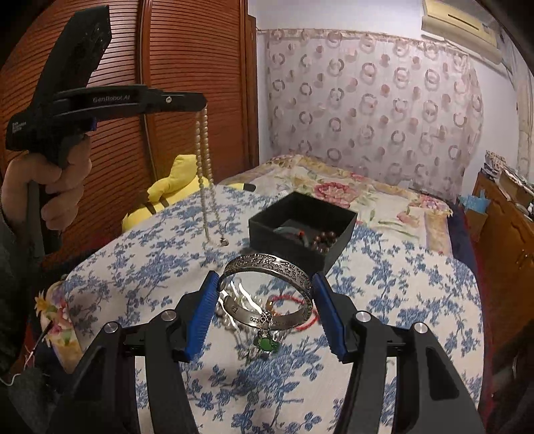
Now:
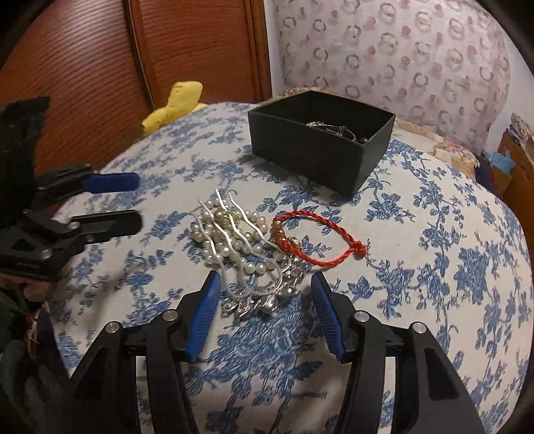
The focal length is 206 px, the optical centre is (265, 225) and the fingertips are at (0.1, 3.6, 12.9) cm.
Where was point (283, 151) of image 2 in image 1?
[273, 251]
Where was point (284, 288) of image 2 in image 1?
[275, 342]
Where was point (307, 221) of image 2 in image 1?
[288, 301]
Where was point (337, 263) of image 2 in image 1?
[307, 327]
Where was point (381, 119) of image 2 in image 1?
[346, 217]
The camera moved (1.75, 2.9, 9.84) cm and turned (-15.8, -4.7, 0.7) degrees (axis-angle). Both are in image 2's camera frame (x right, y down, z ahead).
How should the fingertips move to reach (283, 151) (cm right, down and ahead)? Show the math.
Match in image 1: (273, 251)
Lens distortion: too large to triangulate
Estimated depth ≈ 19.8 cm
Right of the camera ≈ 1.8 cm
Down from the camera ≈ -7.5 cm
From the fingertips = (right, down, depth) − fingertips = (1.8, -7.5, 19.8) − (0.1, 3.6, 12.9) = (1.7, -11.1, 6.9) cm
Between the fingers? no
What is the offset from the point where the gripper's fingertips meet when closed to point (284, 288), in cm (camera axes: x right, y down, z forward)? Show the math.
Match in image 1: (275, 342)
Lens distortion: too large to triangulate
Estimated depth ≈ 12.5 cm
Right of the camera ≈ 1.2 cm
Down from the camera ≈ 4.0 cm
From the fingertips = (right, down, depth) − fingertips = (1.2, 4.0, 12.5) − (0.1, 3.6, 12.9) = (1.1, 0.4, -0.4) cm
Between the fingers? yes
